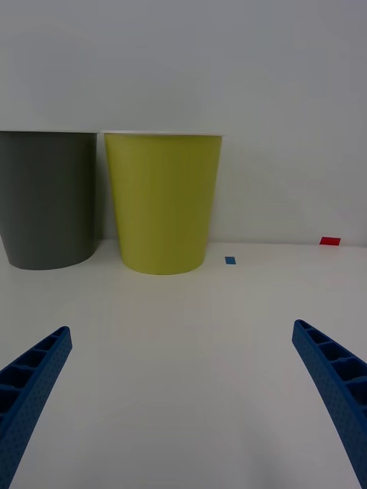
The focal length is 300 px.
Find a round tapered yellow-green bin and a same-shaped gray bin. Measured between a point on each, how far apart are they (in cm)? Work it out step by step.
Round tapered yellow-green bin: pixel (164, 197), depth ~ 45.5 cm
Same-shaped gray bin: pixel (47, 195), depth ~ 47.1 cm
Gap across the image ~ 18.4 cm
Depth gap = 47.1 - 45.5 = 1.6 cm
Distance = sqrt(gap across the image**2 + depth gap**2) = sqrt(18.4**2 + 1.6**2) = 18.5 cm
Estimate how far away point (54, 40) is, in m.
0.537
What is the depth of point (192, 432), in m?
0.241
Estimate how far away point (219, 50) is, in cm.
54.2
